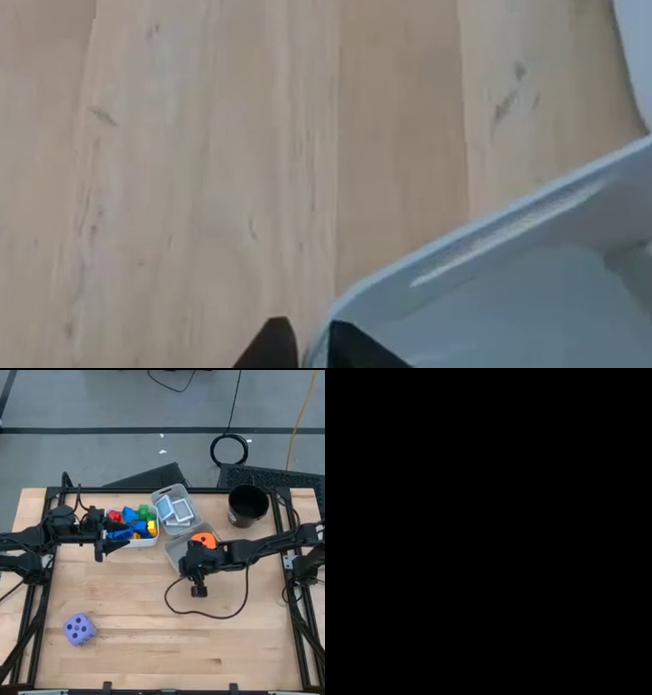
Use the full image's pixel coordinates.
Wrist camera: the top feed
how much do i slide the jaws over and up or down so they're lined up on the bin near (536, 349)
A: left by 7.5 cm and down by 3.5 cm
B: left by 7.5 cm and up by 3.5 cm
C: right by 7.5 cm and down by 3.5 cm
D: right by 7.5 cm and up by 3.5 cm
C
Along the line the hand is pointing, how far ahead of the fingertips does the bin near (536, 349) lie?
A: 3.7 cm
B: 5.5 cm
B
